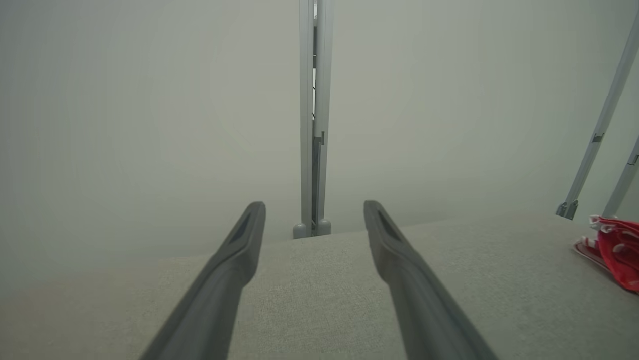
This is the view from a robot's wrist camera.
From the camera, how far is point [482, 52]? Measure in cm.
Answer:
It's roughly 66.7cm from the lens.
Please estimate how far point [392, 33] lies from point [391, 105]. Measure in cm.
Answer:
It's about 16.8cm.
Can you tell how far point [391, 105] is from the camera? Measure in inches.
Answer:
Roughly 26.3in.
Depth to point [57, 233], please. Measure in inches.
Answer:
It's roughly 22.5in from the lens.
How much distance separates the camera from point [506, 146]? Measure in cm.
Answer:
I'd estimate 79.0cm.
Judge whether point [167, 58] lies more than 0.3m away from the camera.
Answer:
yes
